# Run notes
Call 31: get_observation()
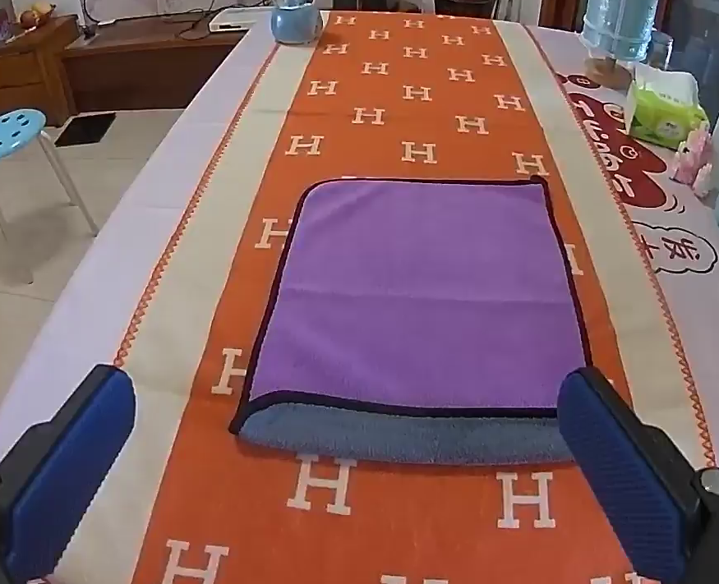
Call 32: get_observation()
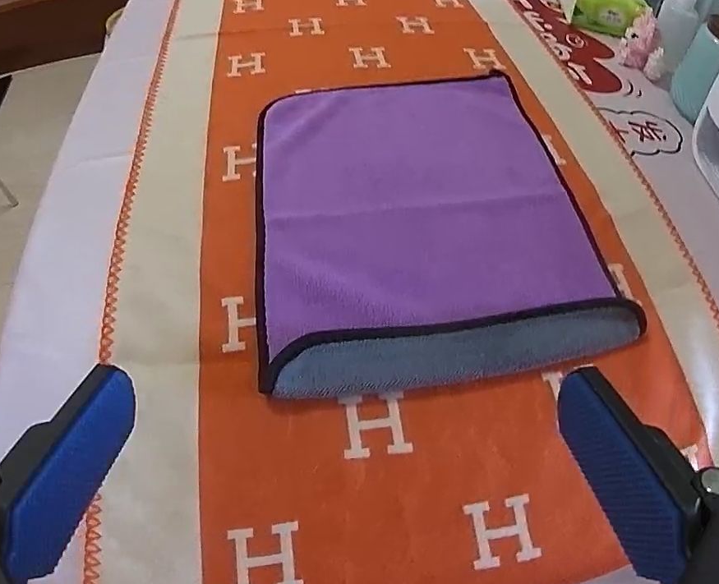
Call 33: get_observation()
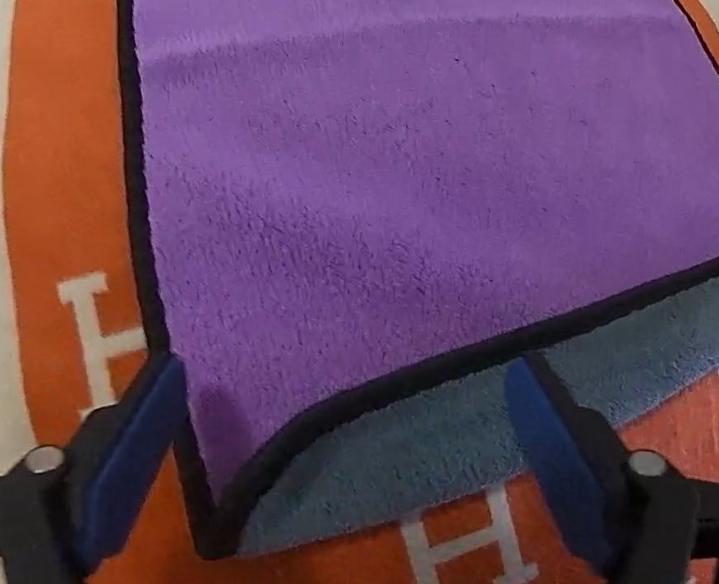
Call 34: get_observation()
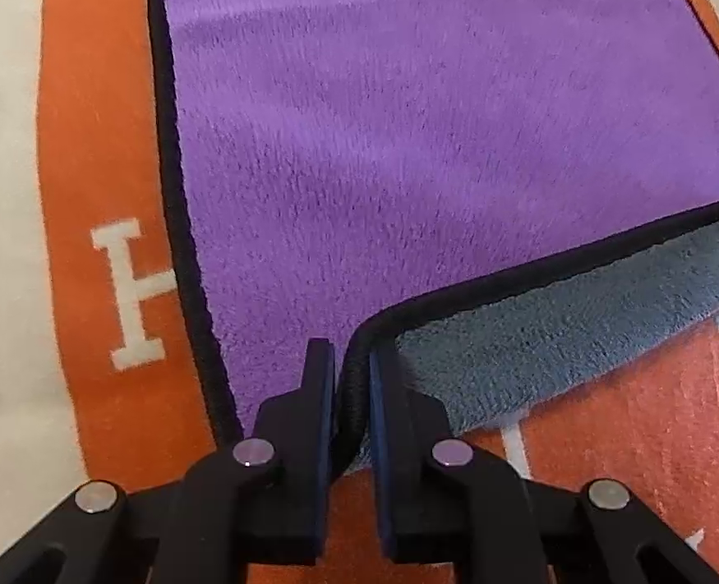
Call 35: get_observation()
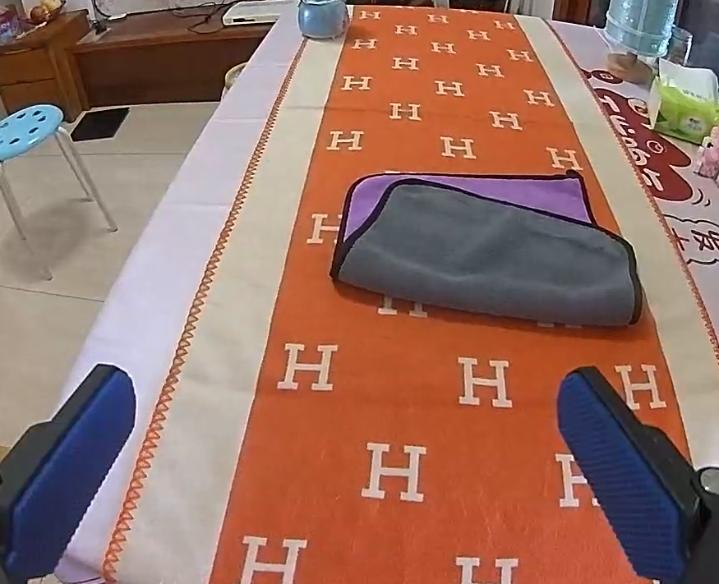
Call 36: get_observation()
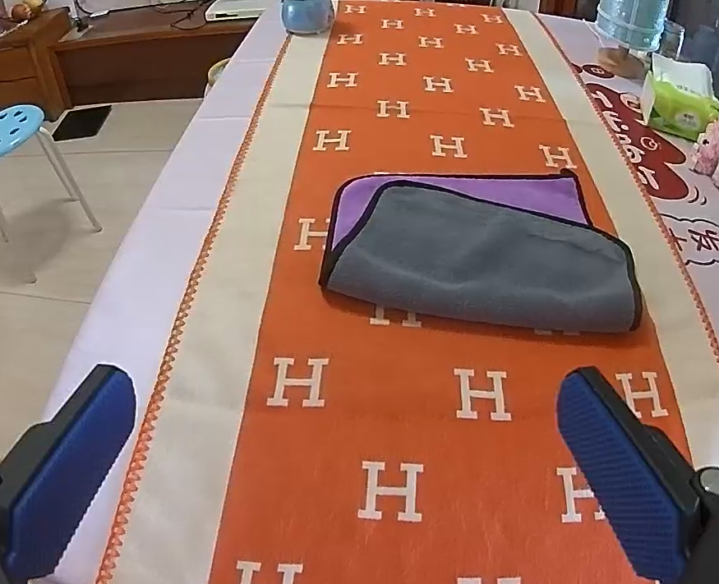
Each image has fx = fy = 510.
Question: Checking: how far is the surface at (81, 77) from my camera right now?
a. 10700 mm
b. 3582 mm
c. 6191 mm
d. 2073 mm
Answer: d.

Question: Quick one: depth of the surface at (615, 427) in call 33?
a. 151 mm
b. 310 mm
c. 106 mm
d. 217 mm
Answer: a.

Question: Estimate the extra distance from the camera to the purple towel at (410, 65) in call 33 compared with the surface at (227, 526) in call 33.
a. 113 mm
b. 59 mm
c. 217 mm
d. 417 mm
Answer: b.

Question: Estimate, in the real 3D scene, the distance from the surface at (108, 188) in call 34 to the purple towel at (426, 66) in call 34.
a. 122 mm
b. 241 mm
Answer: a.

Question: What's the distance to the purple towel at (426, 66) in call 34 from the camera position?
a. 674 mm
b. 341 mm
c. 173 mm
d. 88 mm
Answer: c.

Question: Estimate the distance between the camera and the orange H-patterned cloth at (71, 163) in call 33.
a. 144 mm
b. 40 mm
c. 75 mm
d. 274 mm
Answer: a.

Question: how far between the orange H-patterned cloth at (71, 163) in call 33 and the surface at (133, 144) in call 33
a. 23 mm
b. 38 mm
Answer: a.

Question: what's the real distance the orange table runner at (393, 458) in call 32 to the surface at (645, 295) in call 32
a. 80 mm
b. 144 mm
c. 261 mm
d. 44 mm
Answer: c.

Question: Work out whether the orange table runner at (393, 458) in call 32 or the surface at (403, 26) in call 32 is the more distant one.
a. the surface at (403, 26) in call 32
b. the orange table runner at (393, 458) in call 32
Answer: a.

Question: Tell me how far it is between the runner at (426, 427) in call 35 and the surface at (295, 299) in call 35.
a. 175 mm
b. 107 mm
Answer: a.

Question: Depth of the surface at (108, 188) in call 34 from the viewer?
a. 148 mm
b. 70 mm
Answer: a.

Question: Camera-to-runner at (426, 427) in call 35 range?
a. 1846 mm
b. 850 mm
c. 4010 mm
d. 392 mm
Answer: d.

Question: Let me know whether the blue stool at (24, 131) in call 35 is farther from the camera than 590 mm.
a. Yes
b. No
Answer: a.

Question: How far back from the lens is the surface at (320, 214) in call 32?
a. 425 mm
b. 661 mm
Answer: a.

